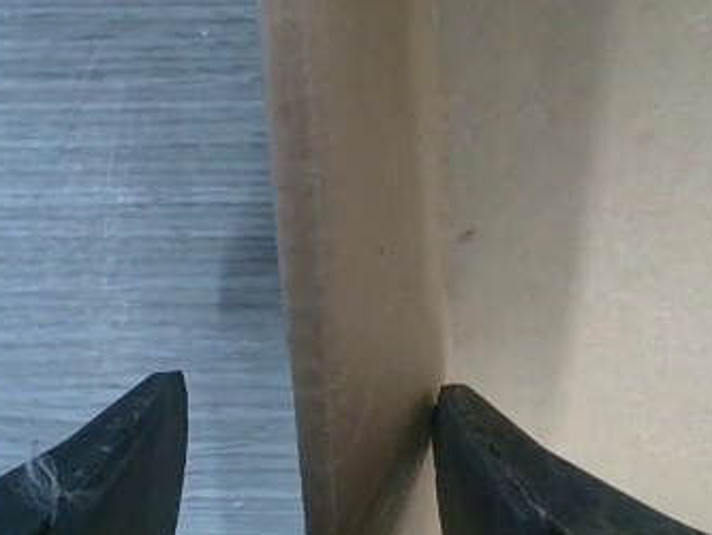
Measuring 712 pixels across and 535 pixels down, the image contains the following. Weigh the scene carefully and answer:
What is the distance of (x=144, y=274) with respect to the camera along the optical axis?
0.527 feet

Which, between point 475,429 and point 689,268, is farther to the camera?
point 689,268

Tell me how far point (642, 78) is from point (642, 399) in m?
0.062

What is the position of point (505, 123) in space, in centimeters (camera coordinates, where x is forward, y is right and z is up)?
(14.5, 2.5, 2.5)

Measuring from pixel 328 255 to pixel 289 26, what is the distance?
1.17 inches

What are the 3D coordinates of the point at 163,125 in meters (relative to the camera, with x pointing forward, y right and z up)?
(0.149, -0.035, 0.025)

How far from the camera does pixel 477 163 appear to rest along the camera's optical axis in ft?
0.487

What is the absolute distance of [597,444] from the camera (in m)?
0.170

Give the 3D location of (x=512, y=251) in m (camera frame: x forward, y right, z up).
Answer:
(0.155, 0.028, 0.003)

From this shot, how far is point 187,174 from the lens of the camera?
152mm

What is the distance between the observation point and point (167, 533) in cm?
13.0

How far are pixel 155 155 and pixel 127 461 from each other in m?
0.067

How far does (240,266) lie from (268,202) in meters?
0.014

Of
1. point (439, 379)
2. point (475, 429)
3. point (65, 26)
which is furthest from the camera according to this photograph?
point (439, 379)

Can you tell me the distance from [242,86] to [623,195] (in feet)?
0.227

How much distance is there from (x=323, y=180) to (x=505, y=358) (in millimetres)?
71

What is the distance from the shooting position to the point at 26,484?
0.092 meters

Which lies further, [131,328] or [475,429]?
[131,328]

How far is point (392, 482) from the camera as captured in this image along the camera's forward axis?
0.142 metres

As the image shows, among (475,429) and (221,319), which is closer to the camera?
(475,429)

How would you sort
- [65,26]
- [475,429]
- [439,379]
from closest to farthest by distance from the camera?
[475,429], [65,26], [439,379]

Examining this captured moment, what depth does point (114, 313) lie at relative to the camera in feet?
0.539

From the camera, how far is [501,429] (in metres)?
0.116
